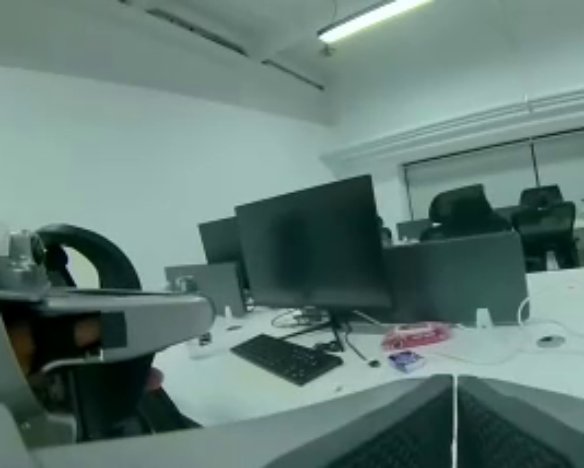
How much further away from here is point x=447, y=230 than point x=241, y=226?

Approximately 0.29 m.

So how far away from us is point x=302, y=149 in this picture?

Point x=302, y=149 sits about 4.01 m away.

Looking at this photo, what's the depth of point x=265, y=92?

Around 3.73 m.

Between point x=298, y=165 and point x=176, y=200, which is nearer the lens?

Point x=176, y=200 is nearer.

